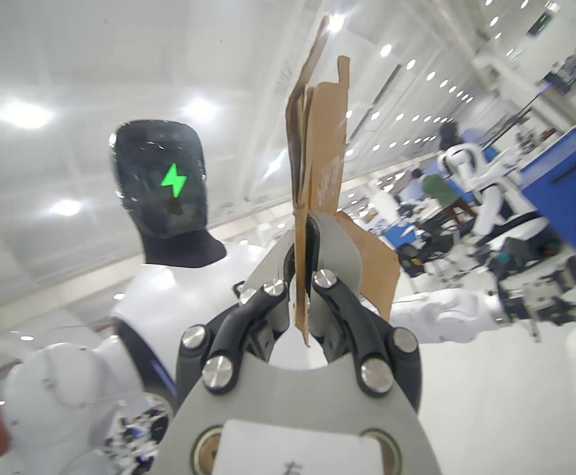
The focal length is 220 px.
**Which one is closer up, the point at (298, 20) or the point at (456, 24)?**
the point at (298, 20)

**Which one is closer up, the point at (524, 389) or the point at (231, 129)?**
the point at (524, 389)

**Which one is closer up, the point at (137, 45) or the point at (430, 142)?**
the point at (137, 45)

**How far off is the point at (456, 24) from the point at (430, 142)?**
12.3 feet

**What is the depth value of the point at (281, 78)?**
13.3 feet

**Tell me the distance between the point at (524, 389) and the point at (137, 45).**
16.5 feet

